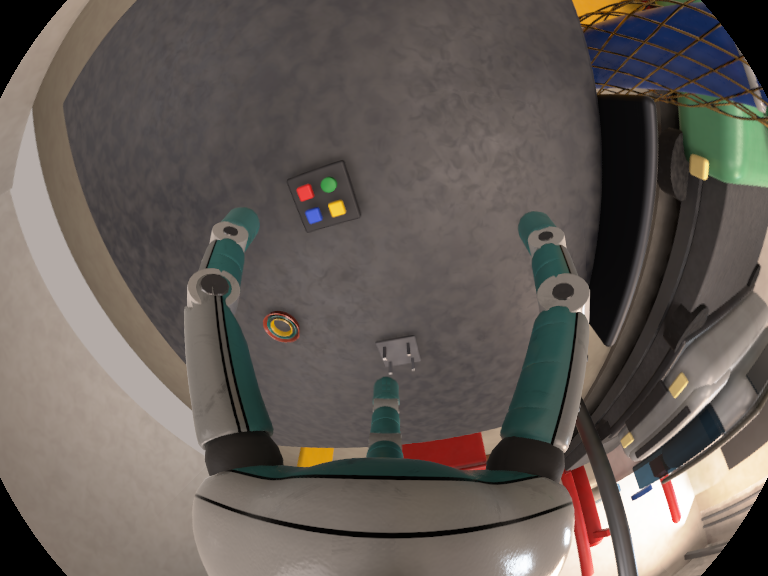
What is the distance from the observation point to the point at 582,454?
271.8 centimetres

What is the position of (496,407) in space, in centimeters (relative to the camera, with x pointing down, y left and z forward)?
(45.9, -43.3, 85.5)

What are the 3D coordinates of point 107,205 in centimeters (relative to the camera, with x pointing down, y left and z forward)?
(-24.1, 80.8, 41.1)

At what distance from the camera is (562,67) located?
271 mm

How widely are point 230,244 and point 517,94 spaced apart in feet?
1.633

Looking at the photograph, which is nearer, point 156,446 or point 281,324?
point 281,324

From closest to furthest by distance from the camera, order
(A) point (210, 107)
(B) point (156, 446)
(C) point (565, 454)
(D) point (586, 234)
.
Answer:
1. (A) point (210, 107)
2. (D) point (586, 234)
3. (C) point (565, 454)
4. (B) point (156, 446)

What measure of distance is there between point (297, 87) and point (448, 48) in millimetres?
263

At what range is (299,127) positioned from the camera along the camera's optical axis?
0.372 metres

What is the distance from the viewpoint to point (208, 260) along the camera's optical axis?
0.245 ft

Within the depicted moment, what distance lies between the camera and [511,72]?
299mm

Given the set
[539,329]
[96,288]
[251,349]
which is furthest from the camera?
[96,288]

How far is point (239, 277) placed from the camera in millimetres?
82

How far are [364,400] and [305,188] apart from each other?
2.256ft

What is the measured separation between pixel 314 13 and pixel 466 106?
318 mm

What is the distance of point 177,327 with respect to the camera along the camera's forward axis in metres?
0.658

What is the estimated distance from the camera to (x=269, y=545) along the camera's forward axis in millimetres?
18

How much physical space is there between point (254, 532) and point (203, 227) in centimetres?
62.0

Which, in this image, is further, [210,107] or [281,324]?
[281,324]

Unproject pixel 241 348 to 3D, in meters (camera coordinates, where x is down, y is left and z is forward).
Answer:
(0.016, 0.038, 0.060)

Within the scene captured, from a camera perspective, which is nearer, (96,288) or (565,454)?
(96,288)

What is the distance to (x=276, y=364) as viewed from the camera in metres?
0.720

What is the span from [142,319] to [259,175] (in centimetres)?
307.7
